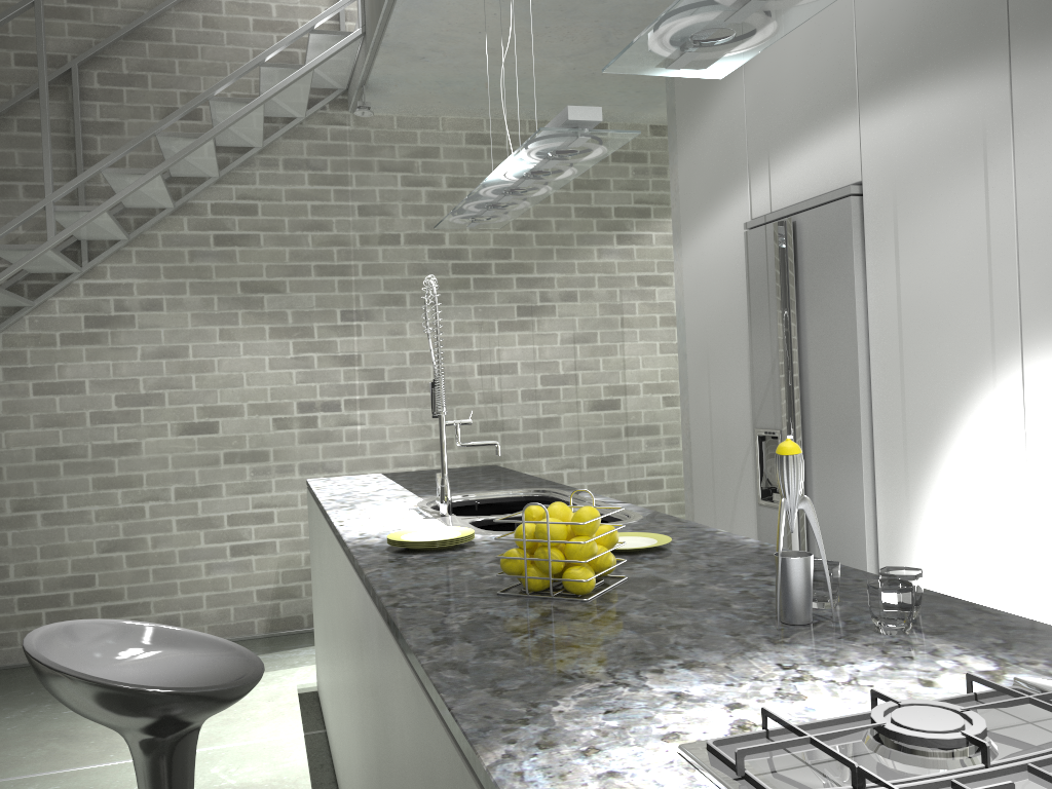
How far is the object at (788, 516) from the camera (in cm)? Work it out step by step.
Edges: (790, 436), (793, 624)
True size ~ 29.3 cm
Size in the image = sqrt((793 - 790)**2 + (624 - 436)**2) = 188 px
Focal length ~ 910 px
Distance = focal length * true size / size in the image = 910 * 29.3 / 188 = 141.8 cm
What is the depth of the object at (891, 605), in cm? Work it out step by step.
Edges: (892, 578), (892, 633)
True size ~ 8.1 cm
Size in the image = 633 - 578 = 55 px
Distance = focal length * true size / size in the image = 910 * 8.1 / 55 = 134.0 cm
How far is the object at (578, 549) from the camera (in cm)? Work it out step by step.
Edges: (563, 550), (597, 550)
True size ~ 6.4 cm
Size in the image = 597 - 563 = 34 px
Distance = focal length * true size / size in the image = 910 * 6.4 / 34 = 171.3 cm
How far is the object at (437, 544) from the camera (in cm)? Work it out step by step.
Edges: (387, 538), (472, 540)
True size ~ 21.0 cm
Size in the image = sqrt((472 - 387)**2 + (540 - 538)**2) = 85 px
Distance = focal length * true size / size in the image = 910 * 21.0 / 85 = 224.8 cm
